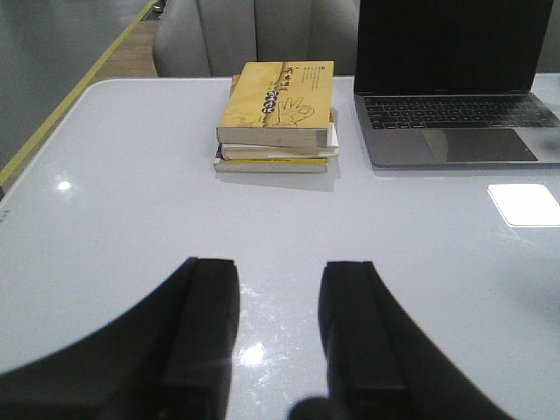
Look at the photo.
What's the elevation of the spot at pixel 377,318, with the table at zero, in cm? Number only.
26.9

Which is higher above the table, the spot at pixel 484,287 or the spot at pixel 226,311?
spot at pixel 226,311

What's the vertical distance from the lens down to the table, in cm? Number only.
34.6

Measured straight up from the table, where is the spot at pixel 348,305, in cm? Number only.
26.8

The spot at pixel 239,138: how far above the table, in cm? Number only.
4.6

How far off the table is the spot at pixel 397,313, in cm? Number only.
26.8

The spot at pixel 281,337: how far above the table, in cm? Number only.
0.0

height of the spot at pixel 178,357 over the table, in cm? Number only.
27.4

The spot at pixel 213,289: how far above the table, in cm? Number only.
26.6

